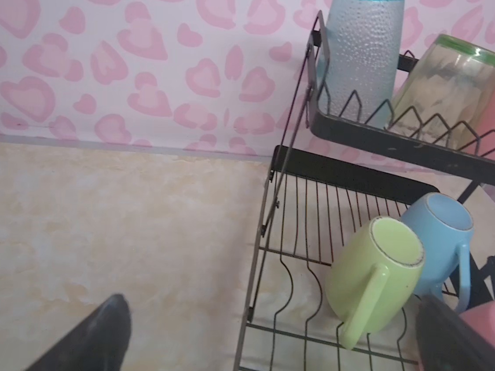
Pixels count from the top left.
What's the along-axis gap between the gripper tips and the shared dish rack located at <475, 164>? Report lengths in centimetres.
Measured along the approach axis, the fingertips are short of the shared dish rack located at <475, 164> by 12.1 centimetres.
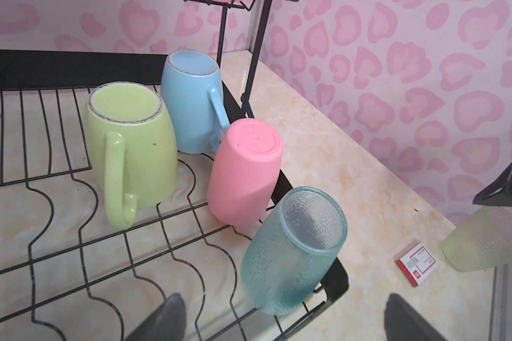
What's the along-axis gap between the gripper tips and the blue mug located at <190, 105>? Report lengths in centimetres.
Measured along the approach axis, the fingertips are short of the blue mug located at <190, 105> by 22.1 centimetres.
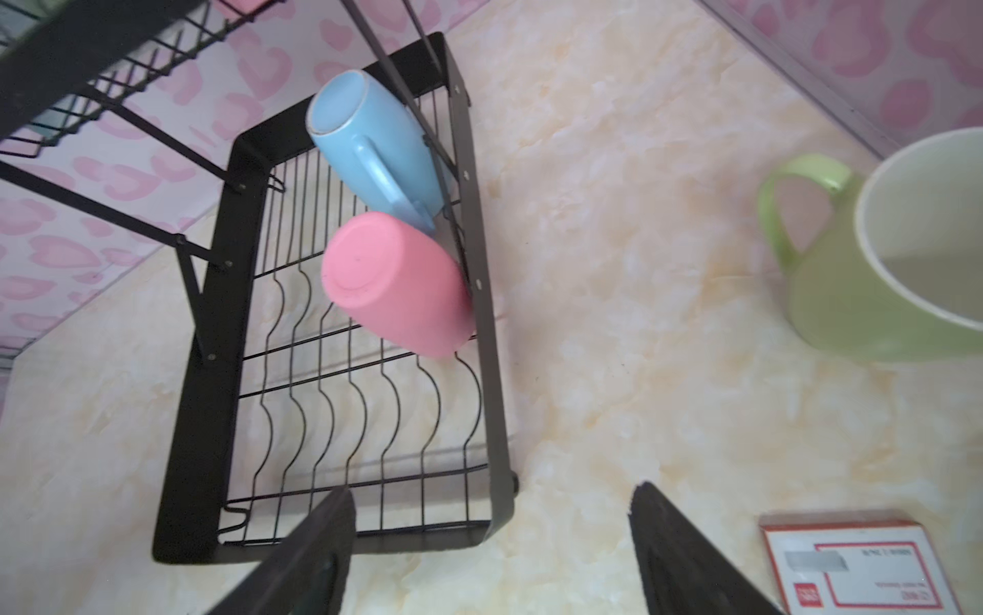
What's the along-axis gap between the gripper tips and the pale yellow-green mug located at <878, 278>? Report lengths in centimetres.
Measured along the approach axis, the fingertips are short of the pale yellow-green mug located at <878, 278> by 6.7 centimetres.
